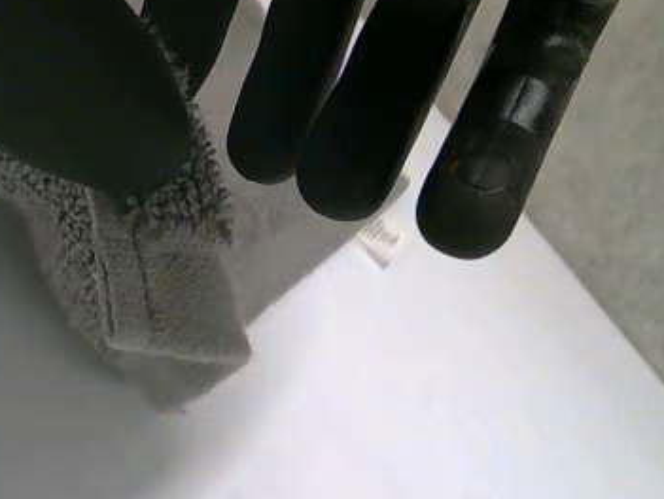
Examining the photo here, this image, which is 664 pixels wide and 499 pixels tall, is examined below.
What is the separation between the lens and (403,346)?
0.34 metres

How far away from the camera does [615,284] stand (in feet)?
2.18

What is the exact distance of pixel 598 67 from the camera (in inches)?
24.79

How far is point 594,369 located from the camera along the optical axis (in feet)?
1.78

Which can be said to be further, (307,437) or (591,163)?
(591,163)

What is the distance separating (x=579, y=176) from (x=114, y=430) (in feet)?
1.78

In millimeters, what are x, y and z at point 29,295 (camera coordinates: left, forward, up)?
(83, 197, -13)

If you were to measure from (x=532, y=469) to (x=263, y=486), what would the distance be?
0.604 ft

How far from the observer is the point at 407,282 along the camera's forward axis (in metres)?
0.39

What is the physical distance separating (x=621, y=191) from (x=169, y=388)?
523 mm

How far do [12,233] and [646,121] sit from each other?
1.808 ft

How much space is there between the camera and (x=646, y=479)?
48.1 cm

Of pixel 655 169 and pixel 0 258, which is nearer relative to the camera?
pixel 0 258

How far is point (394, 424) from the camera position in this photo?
29.8 cm

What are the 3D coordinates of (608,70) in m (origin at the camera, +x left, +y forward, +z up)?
(-0.221, 0.628, 0.144)

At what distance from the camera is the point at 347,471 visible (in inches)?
10.15

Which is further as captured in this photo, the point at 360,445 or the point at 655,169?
the point at 655,169
